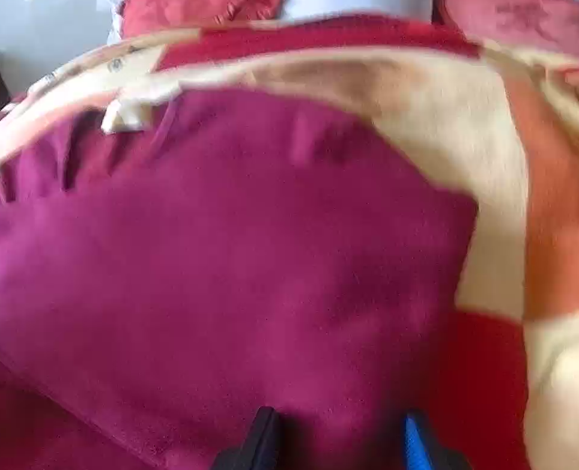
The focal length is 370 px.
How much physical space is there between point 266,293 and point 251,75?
0.18m

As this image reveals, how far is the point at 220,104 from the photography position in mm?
202

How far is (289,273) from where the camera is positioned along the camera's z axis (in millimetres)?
134

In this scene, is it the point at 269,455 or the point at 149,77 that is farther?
the point at 149,77

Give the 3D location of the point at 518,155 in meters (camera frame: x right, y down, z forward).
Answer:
(0.125, -0.052, 0.179)

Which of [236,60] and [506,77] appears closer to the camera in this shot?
[506,77]

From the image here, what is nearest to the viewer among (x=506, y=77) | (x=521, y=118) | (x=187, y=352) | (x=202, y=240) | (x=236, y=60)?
(x=187, y=352)

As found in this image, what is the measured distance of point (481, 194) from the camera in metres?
0.17

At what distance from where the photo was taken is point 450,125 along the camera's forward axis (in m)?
0.20

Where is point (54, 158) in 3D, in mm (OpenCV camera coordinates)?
(-185, -71, 248)

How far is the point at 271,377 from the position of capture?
0.12 m

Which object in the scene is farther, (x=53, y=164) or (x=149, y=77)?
(x=149, y=77)

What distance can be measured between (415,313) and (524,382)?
6.8 centimetres

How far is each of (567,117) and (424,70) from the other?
0.627 feet

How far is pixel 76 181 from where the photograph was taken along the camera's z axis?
23.5 centimetres

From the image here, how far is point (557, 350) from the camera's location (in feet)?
0.42

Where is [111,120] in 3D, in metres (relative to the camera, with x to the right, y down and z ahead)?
(-0.125, -0.087, 0.232)

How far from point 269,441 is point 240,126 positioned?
6.03 inches

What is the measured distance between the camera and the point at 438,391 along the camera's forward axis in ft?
0.39

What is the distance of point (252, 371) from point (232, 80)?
0.671 ft

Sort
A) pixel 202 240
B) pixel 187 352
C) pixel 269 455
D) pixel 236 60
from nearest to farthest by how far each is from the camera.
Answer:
1. pixel 269 455
2. pixel 187 352
3. pixel 202 240
4. pixel 236 60

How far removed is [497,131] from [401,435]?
0.18m

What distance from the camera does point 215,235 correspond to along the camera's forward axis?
16.1cm
